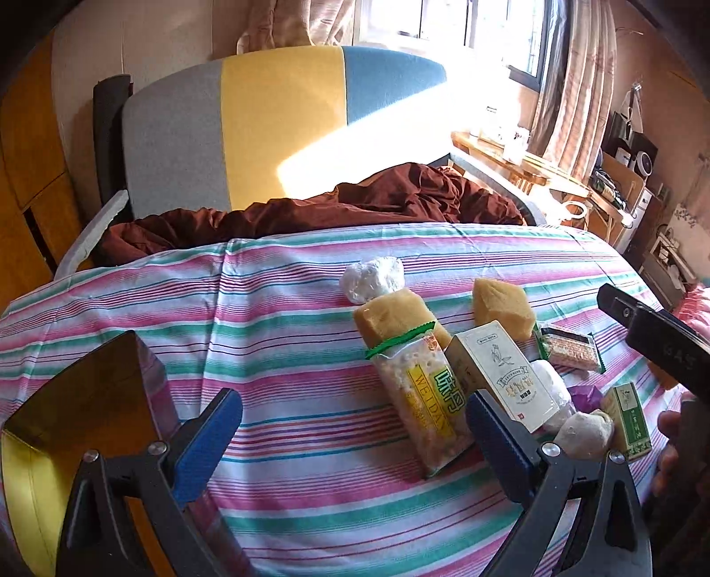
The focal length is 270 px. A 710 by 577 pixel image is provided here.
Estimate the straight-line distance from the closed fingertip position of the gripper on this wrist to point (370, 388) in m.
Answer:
0.096

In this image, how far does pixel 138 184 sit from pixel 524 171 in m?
1.303

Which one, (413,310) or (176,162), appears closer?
(413,310)

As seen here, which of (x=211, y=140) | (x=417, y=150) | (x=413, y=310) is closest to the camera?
(x=413, y=310)

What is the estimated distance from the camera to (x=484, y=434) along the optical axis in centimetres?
8.9

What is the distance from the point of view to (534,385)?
17.1 cm

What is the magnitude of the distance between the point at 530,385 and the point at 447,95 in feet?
3.278

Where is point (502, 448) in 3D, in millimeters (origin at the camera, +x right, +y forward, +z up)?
(50, 73, -47)

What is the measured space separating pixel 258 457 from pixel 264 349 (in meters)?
0.100

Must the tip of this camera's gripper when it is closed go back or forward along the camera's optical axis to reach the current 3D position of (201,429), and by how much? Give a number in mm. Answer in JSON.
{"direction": "back", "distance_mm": 55}

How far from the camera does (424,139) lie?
786mm

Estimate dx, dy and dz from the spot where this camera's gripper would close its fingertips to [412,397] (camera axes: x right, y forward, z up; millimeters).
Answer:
(40, 46, -24)

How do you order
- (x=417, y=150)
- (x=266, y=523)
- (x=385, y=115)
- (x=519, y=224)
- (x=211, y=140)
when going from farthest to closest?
(x=417, y=150) > (x=385, y=115) > (x=211, y=140) > (x=519, y=224) > (x=266, y=523)

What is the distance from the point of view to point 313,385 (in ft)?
0.713

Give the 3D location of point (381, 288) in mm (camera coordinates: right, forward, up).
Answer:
(28, 269, 22)

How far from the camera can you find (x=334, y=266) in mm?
317

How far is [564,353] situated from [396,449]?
0.212 m

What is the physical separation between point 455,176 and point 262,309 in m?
0.589

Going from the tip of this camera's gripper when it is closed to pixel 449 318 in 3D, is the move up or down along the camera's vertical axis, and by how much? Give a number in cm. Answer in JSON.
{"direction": "up", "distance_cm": 2.6}

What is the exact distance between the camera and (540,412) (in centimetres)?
15.5

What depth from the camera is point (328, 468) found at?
17.1 centimetres

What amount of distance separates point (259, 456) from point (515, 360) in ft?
0.698

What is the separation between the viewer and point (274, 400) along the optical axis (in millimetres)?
206

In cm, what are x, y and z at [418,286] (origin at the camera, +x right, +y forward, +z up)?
(7.5, 30.8, 2.8)

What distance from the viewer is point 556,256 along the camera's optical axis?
1.286 feet

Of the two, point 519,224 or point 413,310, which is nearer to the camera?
point 413,310

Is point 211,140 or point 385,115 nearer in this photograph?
point 211,140
